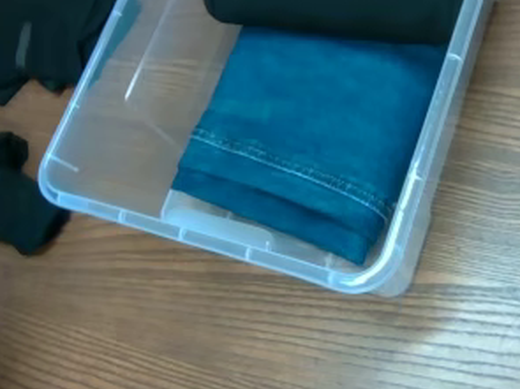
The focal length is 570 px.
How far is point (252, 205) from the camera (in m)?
0.452
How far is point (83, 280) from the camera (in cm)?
54.3
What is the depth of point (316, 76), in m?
0.453
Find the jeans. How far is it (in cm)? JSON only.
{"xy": [297, 157], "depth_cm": 44.1}
